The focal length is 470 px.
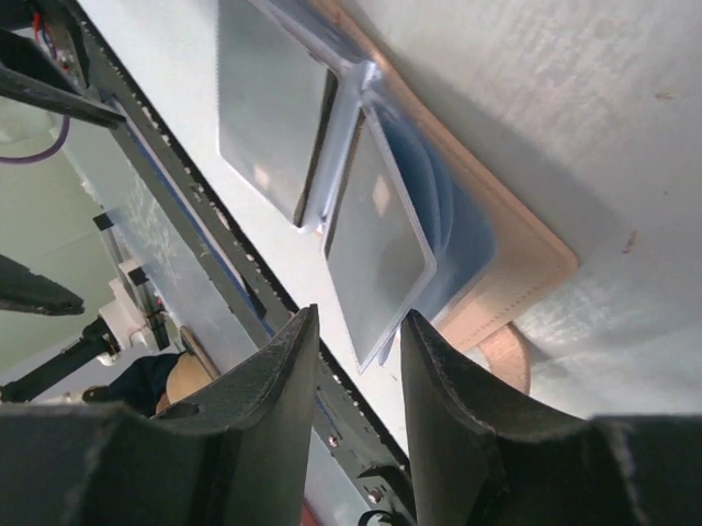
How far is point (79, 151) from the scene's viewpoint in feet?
2.403

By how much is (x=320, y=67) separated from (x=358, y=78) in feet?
0.040

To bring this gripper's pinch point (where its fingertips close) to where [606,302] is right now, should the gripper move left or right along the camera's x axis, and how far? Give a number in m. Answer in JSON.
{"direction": "right", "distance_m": 0.062}

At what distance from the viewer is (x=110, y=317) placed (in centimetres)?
103.1

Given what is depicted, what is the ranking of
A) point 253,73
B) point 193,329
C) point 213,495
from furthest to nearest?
1. point 193,329
2. point 253,73
3. point 213,495

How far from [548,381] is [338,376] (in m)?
0.174

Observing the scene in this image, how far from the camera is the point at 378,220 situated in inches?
6.07

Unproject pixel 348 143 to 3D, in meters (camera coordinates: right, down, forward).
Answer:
(-0.001, -0.039, 0.154)

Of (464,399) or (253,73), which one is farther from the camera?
(253,73)

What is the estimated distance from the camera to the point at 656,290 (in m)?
0.106

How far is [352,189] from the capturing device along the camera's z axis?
0.529ft

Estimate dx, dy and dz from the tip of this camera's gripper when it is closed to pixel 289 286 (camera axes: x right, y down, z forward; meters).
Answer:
(-0.041, -0.002, 0.148)

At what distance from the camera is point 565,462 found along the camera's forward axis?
1.49 inches

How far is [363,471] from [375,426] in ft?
0.243

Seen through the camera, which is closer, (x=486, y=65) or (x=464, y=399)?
(x=464, y=399)

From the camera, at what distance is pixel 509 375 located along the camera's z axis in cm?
15.7

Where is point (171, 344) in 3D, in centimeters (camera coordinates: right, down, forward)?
(-42.3, 19.3, 112.6)

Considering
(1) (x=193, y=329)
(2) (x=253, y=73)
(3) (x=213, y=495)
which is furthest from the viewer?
(1) (x=193, y=329)

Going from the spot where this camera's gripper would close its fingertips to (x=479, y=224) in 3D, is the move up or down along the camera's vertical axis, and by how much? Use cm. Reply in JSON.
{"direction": "up", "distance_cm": 2.8}

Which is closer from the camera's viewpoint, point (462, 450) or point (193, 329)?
point (462, 450)

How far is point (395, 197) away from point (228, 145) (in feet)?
0.328

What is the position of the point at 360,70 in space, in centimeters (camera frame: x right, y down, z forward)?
(0.3, -5.5, 13.6)

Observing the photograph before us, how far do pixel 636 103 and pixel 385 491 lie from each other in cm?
29.0

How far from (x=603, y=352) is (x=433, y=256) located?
0.053 meters

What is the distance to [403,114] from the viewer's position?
134 mm

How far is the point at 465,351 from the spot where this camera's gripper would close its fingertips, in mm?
42

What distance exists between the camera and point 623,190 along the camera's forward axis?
10.1 centimetres
